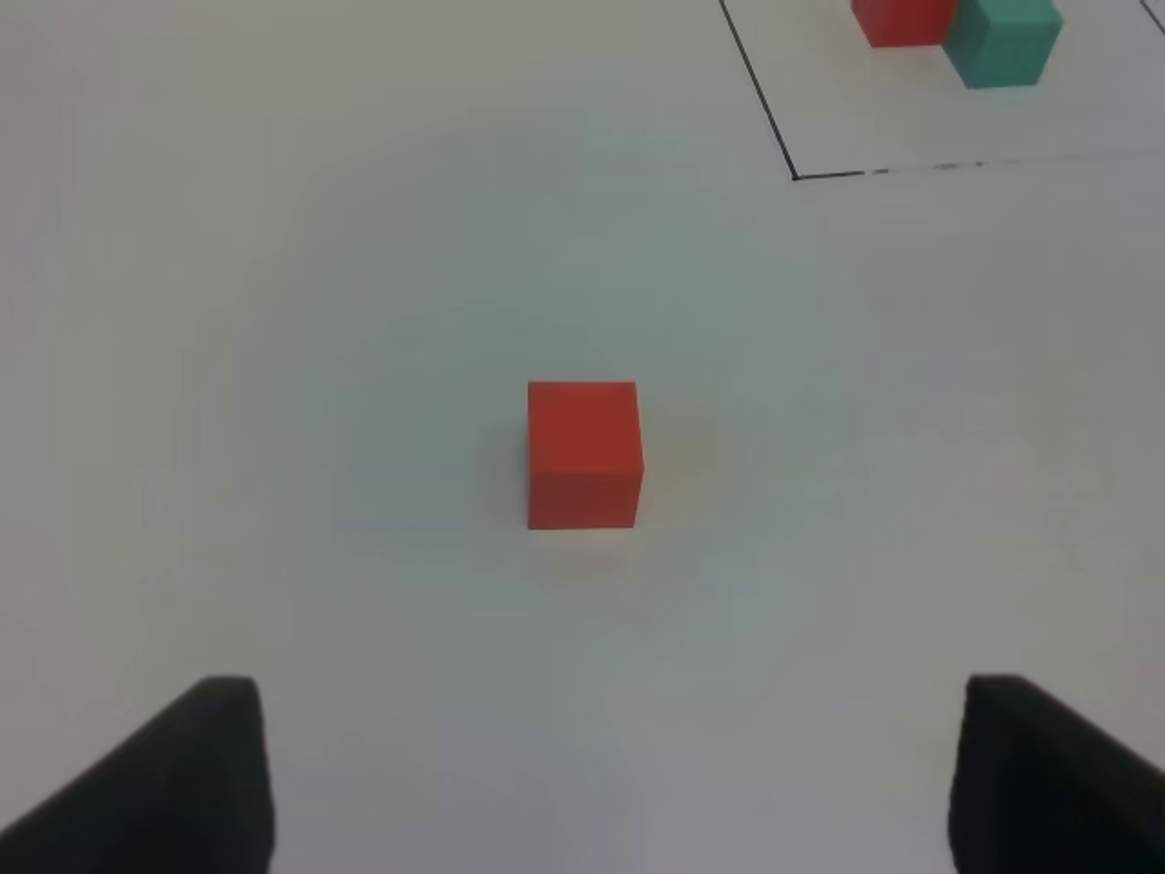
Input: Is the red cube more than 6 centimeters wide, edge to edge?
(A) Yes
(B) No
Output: (B)
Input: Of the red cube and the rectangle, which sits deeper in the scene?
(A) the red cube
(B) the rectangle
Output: (B)
